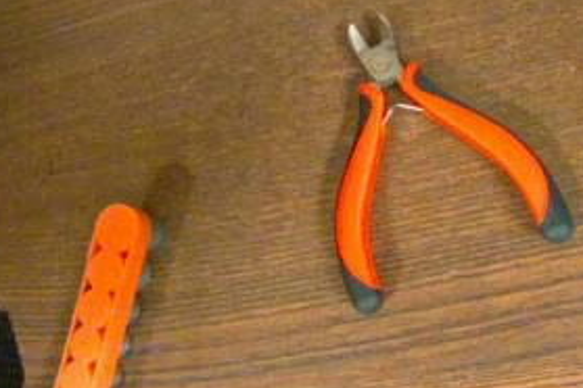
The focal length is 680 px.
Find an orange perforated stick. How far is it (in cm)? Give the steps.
Position in the image: (122, 236)
Endpoints: (70, 337), (120, 351)
Apparent size = √((120 - 70)² + (351 - 337)²) = 52 px
Actual size ≈ 2.0 cm
Depth = focal length · actual size / apparent size = 680 · 2.0 / 52 = 26.2 cm
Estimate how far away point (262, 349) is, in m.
0.25
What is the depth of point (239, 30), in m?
0.29
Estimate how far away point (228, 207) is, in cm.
27.1
